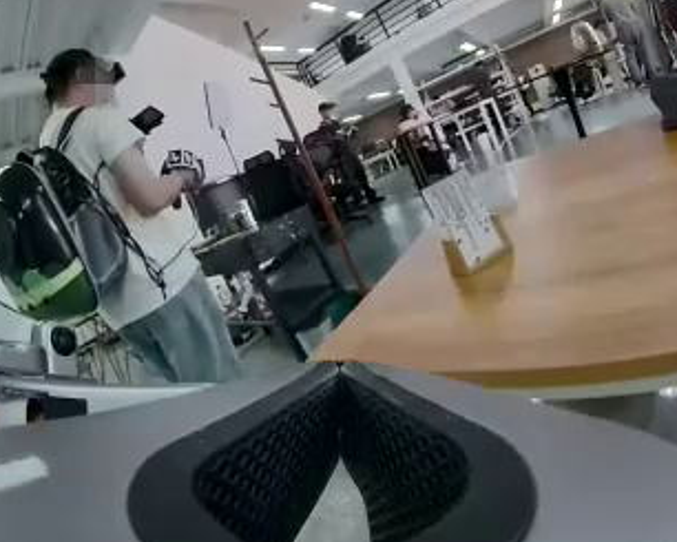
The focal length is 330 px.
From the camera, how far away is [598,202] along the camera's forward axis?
474mm

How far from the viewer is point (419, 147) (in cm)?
361.7

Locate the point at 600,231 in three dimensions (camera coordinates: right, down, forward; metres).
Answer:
(0.373, -0.039, 0.404)

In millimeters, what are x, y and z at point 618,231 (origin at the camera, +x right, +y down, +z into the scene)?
(384, -36, 380)

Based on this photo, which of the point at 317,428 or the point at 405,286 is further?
the point at 405,286

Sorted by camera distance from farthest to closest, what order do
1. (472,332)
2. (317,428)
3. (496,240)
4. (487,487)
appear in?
(496,240) → (472,332) → (317,428) → (487,487)

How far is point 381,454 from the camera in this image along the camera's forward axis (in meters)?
0.097

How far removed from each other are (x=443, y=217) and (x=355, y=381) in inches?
16.51

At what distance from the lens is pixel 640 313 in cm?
25.7

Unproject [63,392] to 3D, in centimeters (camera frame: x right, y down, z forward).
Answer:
(-10.1, 5.0, 10.6)

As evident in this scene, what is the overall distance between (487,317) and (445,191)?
0.202 metres

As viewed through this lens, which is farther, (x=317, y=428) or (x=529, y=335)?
(x=529, y=335)

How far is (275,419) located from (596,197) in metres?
0.632

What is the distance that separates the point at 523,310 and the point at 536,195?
39.2cm

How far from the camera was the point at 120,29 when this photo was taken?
1818 mm

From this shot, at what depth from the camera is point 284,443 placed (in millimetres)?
89

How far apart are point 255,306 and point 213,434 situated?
6.593 feet

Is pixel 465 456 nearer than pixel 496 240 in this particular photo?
Yes

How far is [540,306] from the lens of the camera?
1.141ft

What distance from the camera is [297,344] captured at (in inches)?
65.25

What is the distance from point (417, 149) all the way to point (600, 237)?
3554 mm

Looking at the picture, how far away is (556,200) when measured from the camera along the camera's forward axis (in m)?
0.560

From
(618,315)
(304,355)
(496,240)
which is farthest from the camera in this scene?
(304,355)
